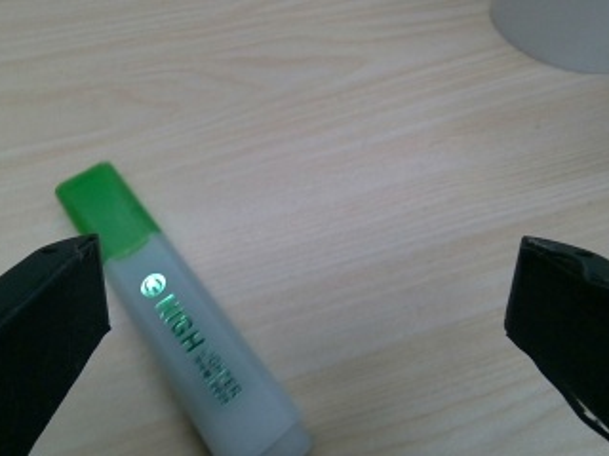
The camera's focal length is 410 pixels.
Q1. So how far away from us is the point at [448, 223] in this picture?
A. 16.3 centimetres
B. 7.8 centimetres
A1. A

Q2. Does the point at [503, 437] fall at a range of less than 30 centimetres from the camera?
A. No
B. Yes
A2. B

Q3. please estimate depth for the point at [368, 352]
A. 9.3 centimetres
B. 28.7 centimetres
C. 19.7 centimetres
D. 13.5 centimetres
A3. D

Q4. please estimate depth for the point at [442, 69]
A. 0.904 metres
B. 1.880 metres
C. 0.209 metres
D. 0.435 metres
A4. C

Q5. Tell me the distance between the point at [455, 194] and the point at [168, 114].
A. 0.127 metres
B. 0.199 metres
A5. A

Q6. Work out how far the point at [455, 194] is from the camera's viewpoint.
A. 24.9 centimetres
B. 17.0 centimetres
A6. B

